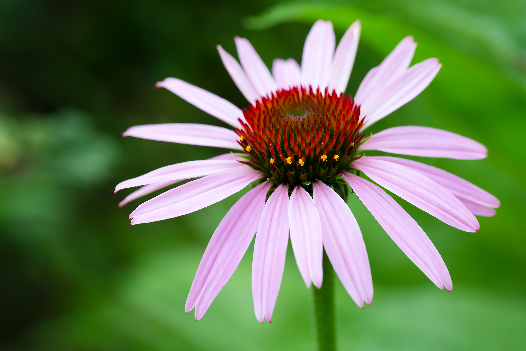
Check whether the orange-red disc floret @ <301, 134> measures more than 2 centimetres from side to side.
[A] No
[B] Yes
B
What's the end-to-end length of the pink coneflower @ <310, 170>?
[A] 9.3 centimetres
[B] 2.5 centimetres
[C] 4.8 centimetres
A
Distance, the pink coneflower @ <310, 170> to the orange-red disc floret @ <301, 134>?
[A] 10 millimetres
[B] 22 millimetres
A
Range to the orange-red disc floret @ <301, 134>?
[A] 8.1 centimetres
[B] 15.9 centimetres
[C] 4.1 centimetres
B
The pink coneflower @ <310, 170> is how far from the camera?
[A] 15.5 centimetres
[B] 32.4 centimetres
A
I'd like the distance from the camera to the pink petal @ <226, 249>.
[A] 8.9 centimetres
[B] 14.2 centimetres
B
